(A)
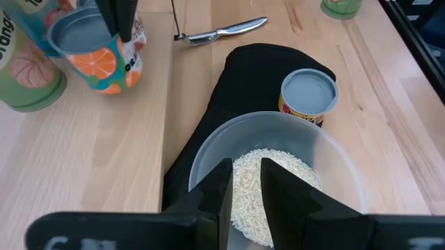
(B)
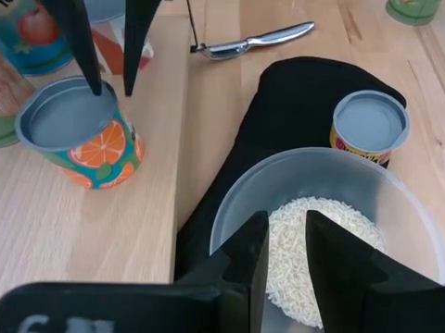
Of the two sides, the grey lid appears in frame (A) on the right.
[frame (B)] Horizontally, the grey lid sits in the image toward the right.
